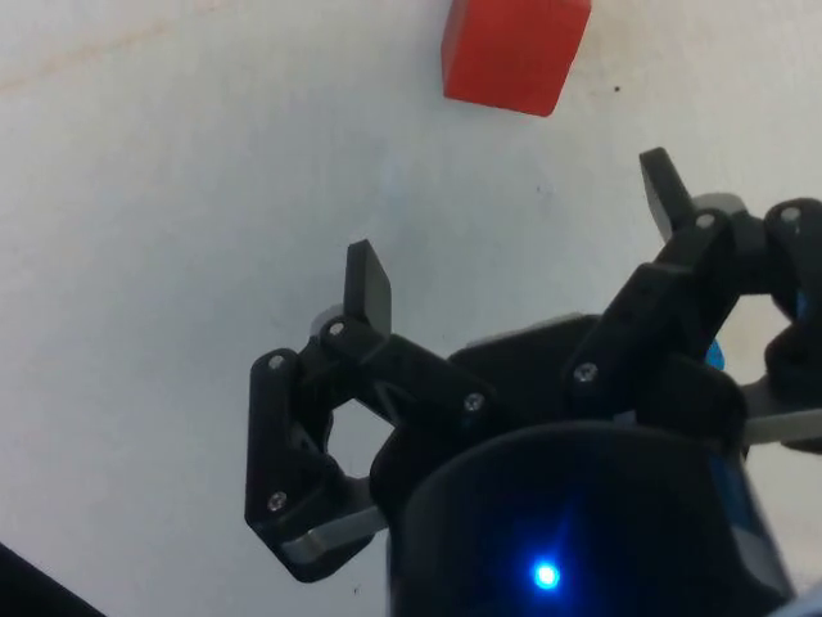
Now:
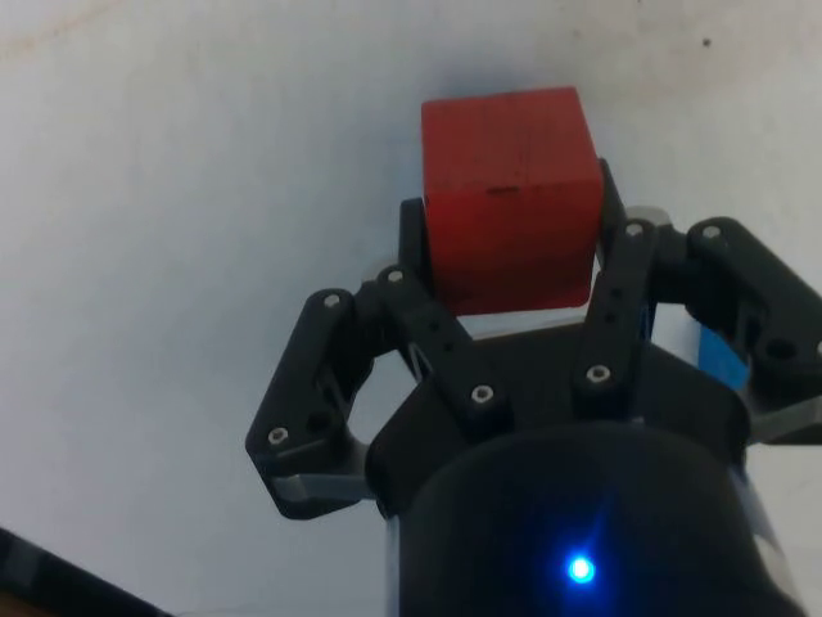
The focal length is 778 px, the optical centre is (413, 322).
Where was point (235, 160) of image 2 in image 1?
[247, 163]
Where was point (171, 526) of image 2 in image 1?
[136, 521]
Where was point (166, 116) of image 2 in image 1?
[196, 123]
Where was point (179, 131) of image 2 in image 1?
[204, 137]
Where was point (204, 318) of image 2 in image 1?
[200, 306]
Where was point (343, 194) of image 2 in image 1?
[332, 198]
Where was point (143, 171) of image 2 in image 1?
[169, 169]
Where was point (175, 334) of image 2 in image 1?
[171, 321]
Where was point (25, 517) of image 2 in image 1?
out of view
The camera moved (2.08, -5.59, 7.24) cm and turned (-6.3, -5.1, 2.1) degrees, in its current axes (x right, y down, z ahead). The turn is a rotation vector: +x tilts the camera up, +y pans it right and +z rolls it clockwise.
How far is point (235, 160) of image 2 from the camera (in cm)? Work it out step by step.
Match in image 1: (247, 163)
Lens distortion: small
Corrected for the turn = (247, 163) rotated by (6.3, 5.1, -2.1) degrees = (307, 80)
Disparity in y = 80 - 160 = -80 px
Pixels from centre = 80 - 322 = -242 px
Depth = (focal length * move down - pixels from centre * move ahead) / disparity = (778 * (-5.59) - (-242) * 7.24) / (-80) = (-4349.02 - (-1752.08)) / (-80) = -2596.94 / (-80) = 32.5 cm
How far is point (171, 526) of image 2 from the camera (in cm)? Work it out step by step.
Match in image 1: (136, 521)
Lens distortion: small
Corrected for the turn = (136, 521) rotated by (6.3, 5.1, -2.1) degrees = (222, 436)
Disparity in y = 436 - 526 = -90 px
Pixels from centre = 436 - 322 = 114 px
Depth = (focal length * move down - pixels from centre * move ahead) / disparity = (778 * (-5.59) - 114 * 7.24) / (-90) = (-4349.02 - 825.36) / (-90) = -5174.38 / (-90) = 57.5 cm
